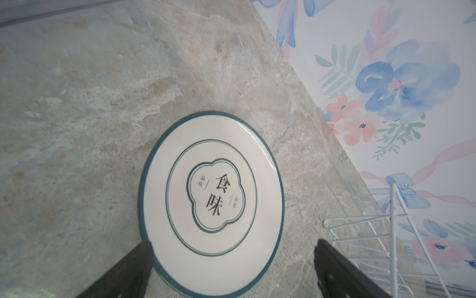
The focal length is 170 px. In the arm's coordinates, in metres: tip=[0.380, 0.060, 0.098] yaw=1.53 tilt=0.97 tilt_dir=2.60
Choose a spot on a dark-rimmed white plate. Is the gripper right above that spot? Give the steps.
Dark-rimmed white plate: at (211, 196)
Spot straight below the gripper: (181, 236)
Gap right in the image ≈ 0.030 m
Gap up in the image ≈ 0.037 m
Image right, in the arm's axes = (cos(yaw), sin(yaw)) = (cos(1.53), sin(1.53)) = (0.041, 0.999)
Image up, in the arm's axes = (-sin(yaw), cos(yaw)) = (-0.999, 0.041)
Move = gap right × image right + gap up × image up = 0.030 × (0.041, 0.999) + 0.037 × (-0.999, 0.041) = (-0.036, 0.031) m
New position = tip + move = (0.380, 0.060) + (-0.036, 0.031) = (0.344, 0.091) m
Distance to move = √((-0.036)² + 0.031²) = 0.048 m
Lined up (within 0.02 m)? 0.048 ≥ 0.02, so no
